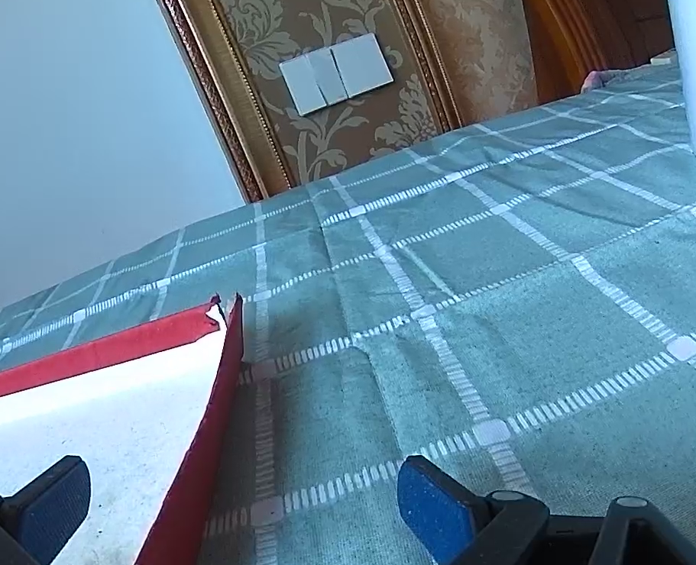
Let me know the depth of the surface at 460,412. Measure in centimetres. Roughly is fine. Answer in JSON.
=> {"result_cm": 22}
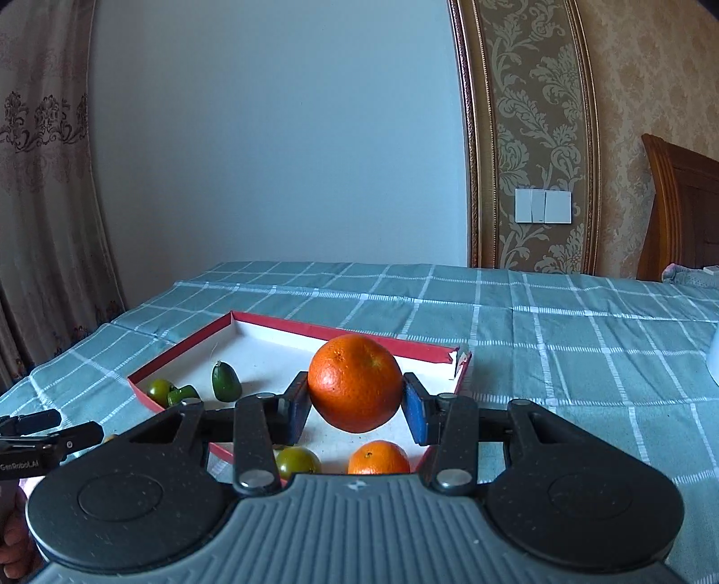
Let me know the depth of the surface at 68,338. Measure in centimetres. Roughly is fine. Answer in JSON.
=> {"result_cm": 84}
